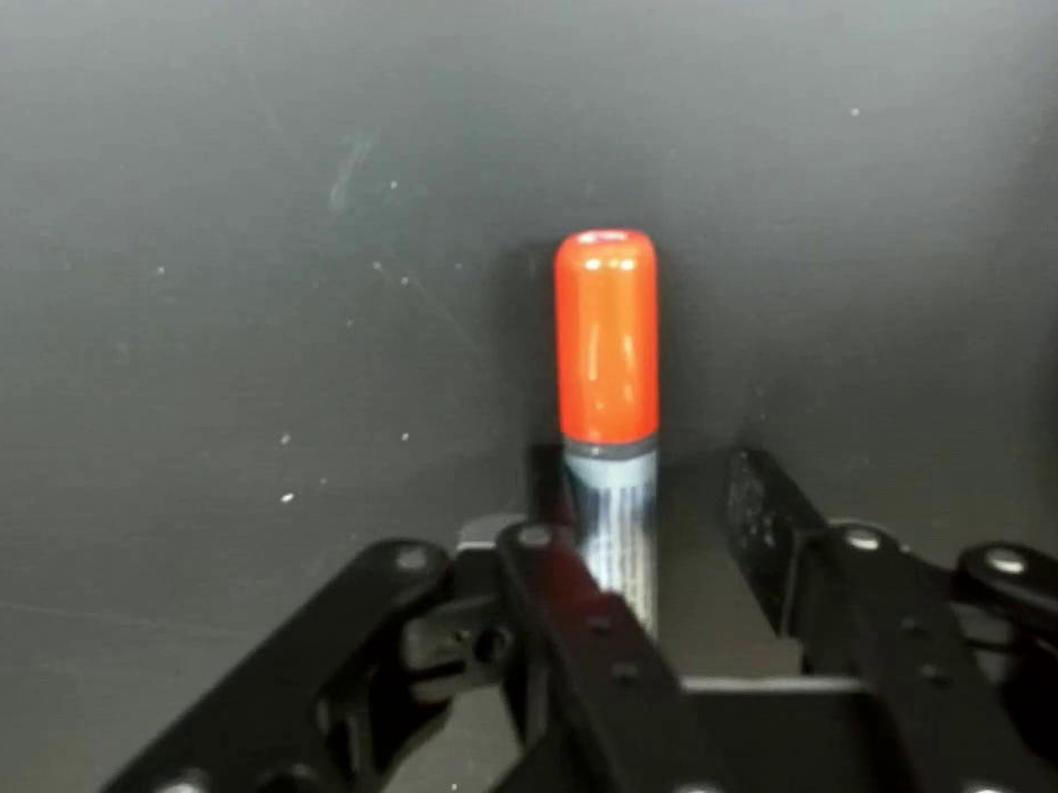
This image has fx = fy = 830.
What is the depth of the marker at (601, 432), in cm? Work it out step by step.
Physical size: about 1.7 cm
Edge pixels: (562, 433), (657, 431)
Size in the image = sqrt((657 - 562)^2 + (433 - 431)^2) = 95 px
Depth = focal length * physical size / size in the image = 830 * 1.7 / 95 = 14.9 cm
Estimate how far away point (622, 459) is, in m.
0.15
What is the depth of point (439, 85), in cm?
14.4
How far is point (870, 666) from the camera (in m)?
0.09
